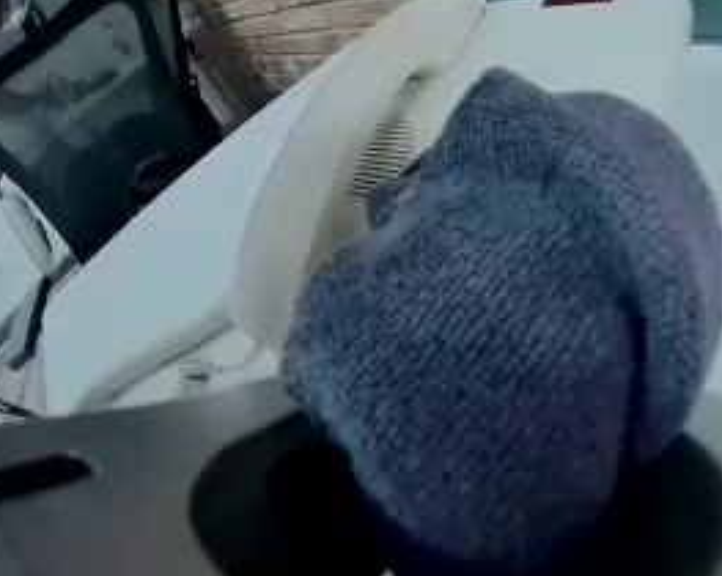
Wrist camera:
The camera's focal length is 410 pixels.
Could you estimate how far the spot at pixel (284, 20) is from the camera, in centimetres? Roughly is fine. 85 centimetres.
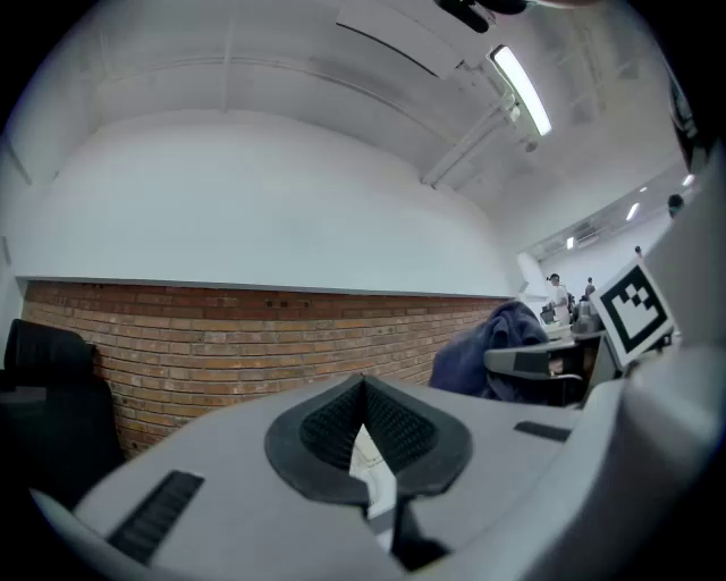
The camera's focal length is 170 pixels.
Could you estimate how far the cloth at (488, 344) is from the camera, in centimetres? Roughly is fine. 17 centimetres.
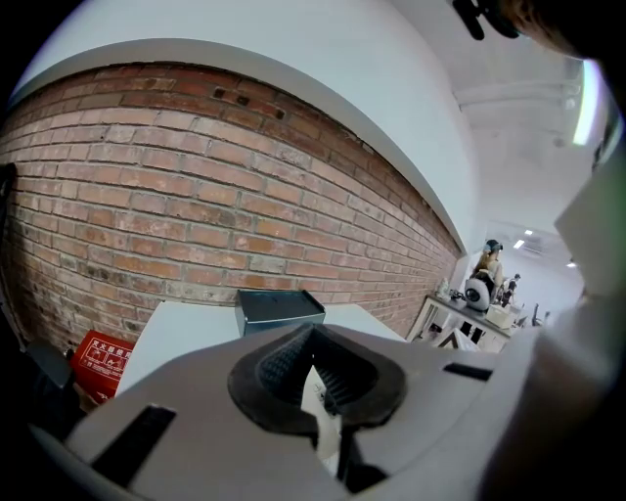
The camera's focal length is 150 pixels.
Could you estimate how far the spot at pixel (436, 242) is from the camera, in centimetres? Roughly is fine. 113 centimetres.
